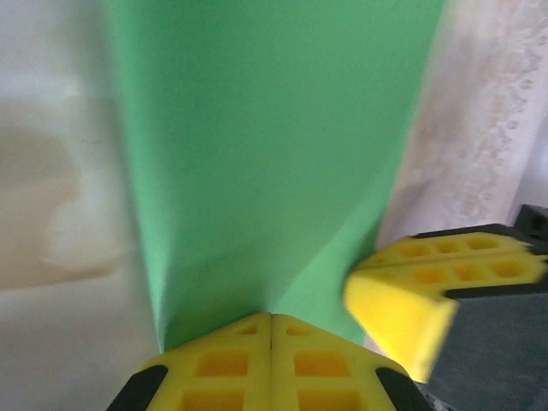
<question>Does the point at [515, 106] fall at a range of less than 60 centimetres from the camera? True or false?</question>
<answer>true</answer>
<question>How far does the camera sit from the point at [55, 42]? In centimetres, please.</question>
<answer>4.2 centimetres</answer>
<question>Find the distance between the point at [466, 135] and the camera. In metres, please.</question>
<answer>0.194 metres</answer>
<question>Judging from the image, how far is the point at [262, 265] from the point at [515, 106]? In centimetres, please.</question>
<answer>29.7 centimetres</answer>
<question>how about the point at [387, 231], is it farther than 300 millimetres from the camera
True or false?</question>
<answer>false</answer>
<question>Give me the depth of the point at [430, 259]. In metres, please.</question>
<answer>0.123 metres</answer>
